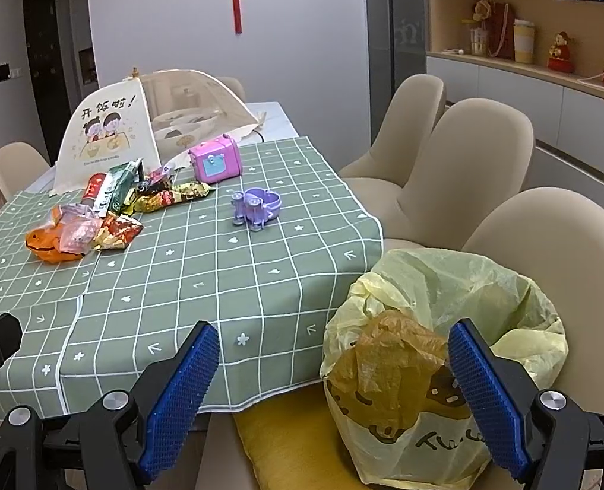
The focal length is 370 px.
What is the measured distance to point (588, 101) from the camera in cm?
62.7

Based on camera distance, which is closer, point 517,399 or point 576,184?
point 517,399

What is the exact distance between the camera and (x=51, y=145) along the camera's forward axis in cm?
315.8

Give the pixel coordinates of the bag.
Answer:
(443, 366)

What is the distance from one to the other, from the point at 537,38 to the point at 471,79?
0.341 meters

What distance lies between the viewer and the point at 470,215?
2.674 feet

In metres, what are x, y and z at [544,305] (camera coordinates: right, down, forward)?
(0.259, 0.069, 0.330)

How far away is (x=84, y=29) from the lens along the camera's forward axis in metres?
3.354

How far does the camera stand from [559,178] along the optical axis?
79.6 centimetres

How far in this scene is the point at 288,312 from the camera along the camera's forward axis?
42.0cm

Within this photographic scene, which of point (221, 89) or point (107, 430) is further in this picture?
point (221, 89)

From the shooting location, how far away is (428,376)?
0.247 m

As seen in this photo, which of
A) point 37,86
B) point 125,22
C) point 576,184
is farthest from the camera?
point 37,86

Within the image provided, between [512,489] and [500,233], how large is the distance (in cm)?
31.6

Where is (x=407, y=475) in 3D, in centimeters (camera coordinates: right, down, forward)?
(10.4, 24.3, 31.7)

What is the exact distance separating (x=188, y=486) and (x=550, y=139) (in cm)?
147.8

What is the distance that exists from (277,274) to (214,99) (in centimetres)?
79.7

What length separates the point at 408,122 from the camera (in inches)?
48.34
